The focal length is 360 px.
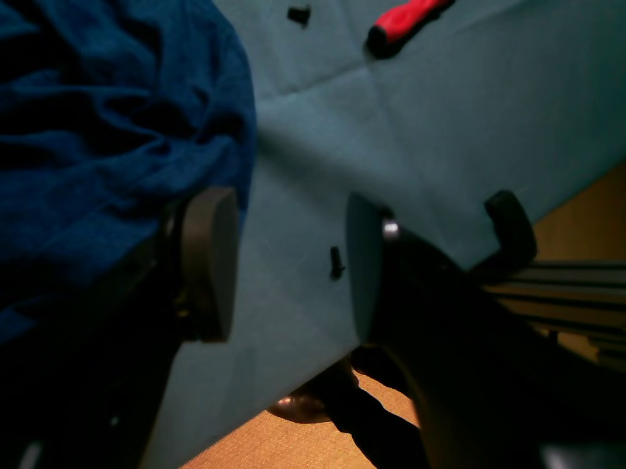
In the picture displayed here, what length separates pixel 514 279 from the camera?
0.35 m

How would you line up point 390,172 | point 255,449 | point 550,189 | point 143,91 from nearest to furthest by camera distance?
1. point 143,91
2. point 390,172
3. point 550,189
4. point 255,449

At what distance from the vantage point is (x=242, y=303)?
0.681 feet

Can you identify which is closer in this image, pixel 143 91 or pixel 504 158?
pixel 143 91

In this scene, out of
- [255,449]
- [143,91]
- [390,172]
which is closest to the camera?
[143,91]

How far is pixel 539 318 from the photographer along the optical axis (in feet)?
1.16

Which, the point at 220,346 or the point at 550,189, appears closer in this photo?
the point at 220,346

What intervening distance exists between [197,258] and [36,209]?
0.14 m

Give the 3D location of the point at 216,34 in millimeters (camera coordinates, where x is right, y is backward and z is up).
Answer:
(-57, -208, 119)

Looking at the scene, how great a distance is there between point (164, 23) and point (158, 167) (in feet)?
0.27

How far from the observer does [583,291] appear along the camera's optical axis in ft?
1.05

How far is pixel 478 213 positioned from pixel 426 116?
0.283ft

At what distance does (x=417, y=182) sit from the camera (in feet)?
0.87

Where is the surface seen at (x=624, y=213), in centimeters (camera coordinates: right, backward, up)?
(123.0, -148.7, 8.1)

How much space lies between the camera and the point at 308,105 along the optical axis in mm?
233

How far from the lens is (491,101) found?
11.93 inches

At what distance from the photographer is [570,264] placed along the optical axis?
34.3cm

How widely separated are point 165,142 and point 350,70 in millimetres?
136

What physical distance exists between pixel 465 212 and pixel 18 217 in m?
0.29

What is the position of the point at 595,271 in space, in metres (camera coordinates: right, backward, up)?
(0.247, -0.329, -0.032)

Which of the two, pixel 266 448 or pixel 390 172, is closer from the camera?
pixel 390 172

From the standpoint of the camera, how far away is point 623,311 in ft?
1.01

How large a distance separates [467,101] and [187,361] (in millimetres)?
278
